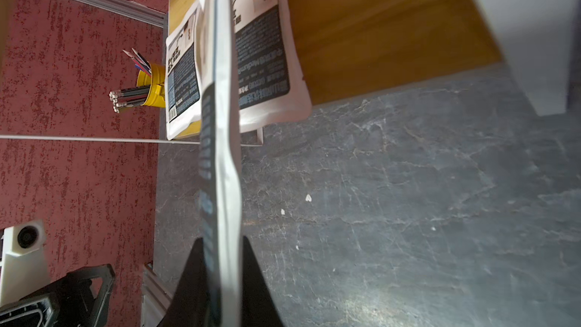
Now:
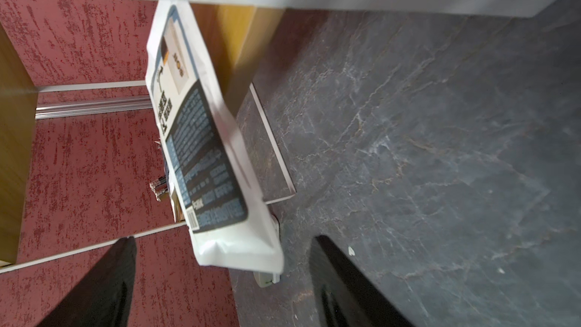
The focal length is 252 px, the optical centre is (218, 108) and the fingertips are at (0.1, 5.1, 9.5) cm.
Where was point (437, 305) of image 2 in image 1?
[371, 244]
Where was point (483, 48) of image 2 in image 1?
[500, 78]
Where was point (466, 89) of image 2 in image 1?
[471, 103]
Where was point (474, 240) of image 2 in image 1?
[423, 206]
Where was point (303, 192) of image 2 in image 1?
[277, 144]
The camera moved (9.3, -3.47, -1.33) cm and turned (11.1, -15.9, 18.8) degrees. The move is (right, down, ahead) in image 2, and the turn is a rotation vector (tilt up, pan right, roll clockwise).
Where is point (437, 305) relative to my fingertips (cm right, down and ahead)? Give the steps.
Same point in image 1: (371, 244)
Lens distortion: small
Corrected for the turn = (371, 244) rotated by (-11.1, 15.9, -18.8) degrees = (594, 270)
Parallax in x = 594 - 437 = 157 px
Pixels from centre = 594 - 218 = 376 px
Depth = (focal length * move right - pixels from centre * move ahead) / parallax = (252 * 9.3 - 376 * (-1.33)) / 157 = (2343.6 - (-500.08)) / 157 = 2843.68 / 157 = 18.1 cm
Right of the camera: about 15.8 cm
Down from the camera: about 13.2 cm
From the fingertips = (right, down, depth) - fingertips = (15.8, 13.2, 18.1) - (0.1, 5.1, 9.5) = (15.7, 8.1, 8.6) cm
Between the fingers? no
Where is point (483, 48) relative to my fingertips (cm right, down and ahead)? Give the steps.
Same point in image 1: (500, 78)
Lens distortion: small
Corrected for the turn = (500, 78) rotated by (-11.1, 15.9, -18.8) degrees = (675, -17)
Parallax in x = 675 - 483 = 192 px
Pixels from centre = 675 - 218 = 457 px
Depth = (focal length * move right - pixels from centre * move ahead) / parallax = (252 * 9.3 - 457 * (-1.33)) / 192 = (2343.6 - (-607.81)) / 192 = 2951.41 / 192 = 15.4 cm
Right of the camera: about 16.3 cm
Down from the camera: about -3.4 cm
From the fingertips = (right, down, depth) - fingertips = (16.3, -3.4, 15.4) - (0.1, 5.1, 9.5) = (16.2, -8.5, 5.9) cm
Between the fingers? no
